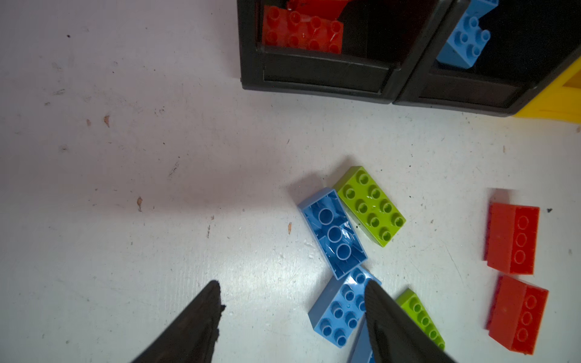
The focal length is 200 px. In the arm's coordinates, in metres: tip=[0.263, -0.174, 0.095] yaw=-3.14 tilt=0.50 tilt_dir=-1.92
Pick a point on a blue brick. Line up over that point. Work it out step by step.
Blue brick: at (321, 208)
Where the gripper would land: (271, 240)
Offset right in the picture ~ 0.039 m
Offset up in the picture ~ 0.029 m
Picture right, in the arm's axes = (cos(yaw), sin(yaw)) = (cos(-3.14), sin(-3.14)) = (-1.000, -0.002)
Picture up, in the arm's axes = (-sin(yaw), cos(yaw)) = (0.002, -1.000)
Move = offset right * picture right + offset up * picture up = 0.039 * (-1.000, -0.002) + 0.029 * (0.002, -1.000) = (-0.039, -0.029) m
New position = tip + move = (0.263, -0.174) + (-0.039, -0.029) = (0.224, -0.203) m
Length of the move = sqrt((-0.039)**2 + (-0.029)**2) = 0.049 m
Lined up already (within 0.02 m)? 0.049 >= 0.02, so no
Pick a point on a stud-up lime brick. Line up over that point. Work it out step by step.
Stud-up lime brick: at (372, 209)
Where the gripper would land: (271, 240)
Offset right in the picture ~ 0.085 m
Offset up in the picture ~ 0.026 m
Picture right, in the arm's axes = (cos(yaw), sin(yaw)) = (cos(-3.14), sin(-3.14)) = (-1.000, -0.002)
Picture up, in the arm's axes = (-sin(yaw), cos(yaw)) = (0.002, -1.000)
Move = offset right * picture right + offset up * picture up = 0.085 * (-1.000, -0.002) + 0.026 * (0.002, -1.000) = (-0.085, -0.026) m
New position = tip + move = (0.263, -0.174) + (-0.085, -0.026) = (0.178, -0.200) m
Length of the move = sqrt((-0.085)**2 + (-0.026)**2) = 0.089 m
Lined up already (within 0.02 m)? 0.089 >= 0.02, so no
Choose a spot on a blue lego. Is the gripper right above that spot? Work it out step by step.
Blue lego: at (464, 44)
Where the gripper would land: (271, 240)
Offset right in the picture ~ 0.170 m
Offset up in the picture ~ 0.164 m
Picture right, in the arm's axes = (cos(yaw), sin(yaw)) = (cos(-3.14), sin(-3.14)) = (-1.000, -0.002)
Picture up, in the arm's axes = (-sin(yaw), cos(yaw)) = (0.002, -1.000)
Move = offset right * picture right + offset up * picture up = 0.170 * (-1.000, -0.002) + 0.164 * (0.002, -1.000) = (-0.170, -0.164) m
New position = tip + move = (0.263, -0.174) + (-0.170, -0.164) = (0.093, -0.338) m
Length of the move = sqrt((-0.170)**2 + (-0.164)**2) = 0.236 m
Lined up (within 0.02 m)? 0.236 >= 0.02, so no
